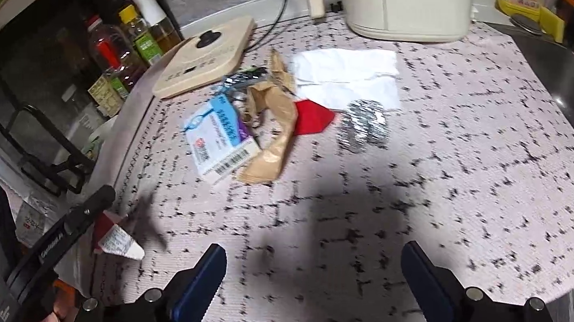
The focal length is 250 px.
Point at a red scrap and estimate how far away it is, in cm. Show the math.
Pixel: (312, 118)
Opposite edges: (314, 134), (315, 102)
Apparent span = √((315 - 314)² + (134 - 102)²) = 32 px
Physical span ≈ 3.2 cm
Depth = focal length · physical span / apparent span = 250 · 3.2 / 32 = 25.0 cm
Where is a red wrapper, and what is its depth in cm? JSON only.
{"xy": [116, 241], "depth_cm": 15.7}
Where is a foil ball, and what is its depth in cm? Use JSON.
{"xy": [362, 129], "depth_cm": 20.5}
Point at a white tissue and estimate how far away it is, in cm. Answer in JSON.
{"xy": [349, 73], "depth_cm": 24.9}
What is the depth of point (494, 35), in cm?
27.3
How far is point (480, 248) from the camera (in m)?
0.155
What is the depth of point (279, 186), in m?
0.225
